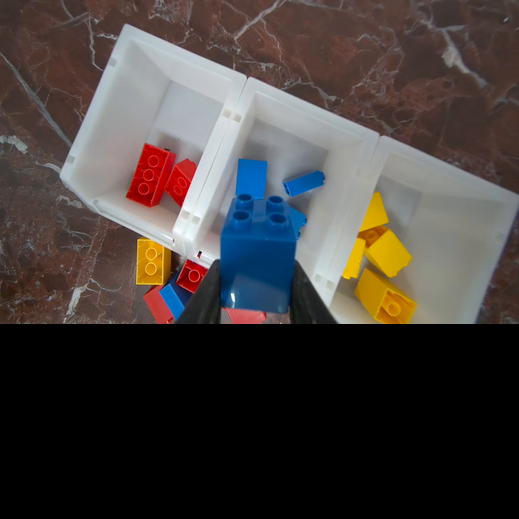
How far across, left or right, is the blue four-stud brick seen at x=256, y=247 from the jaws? 0.2 centimeters to the right
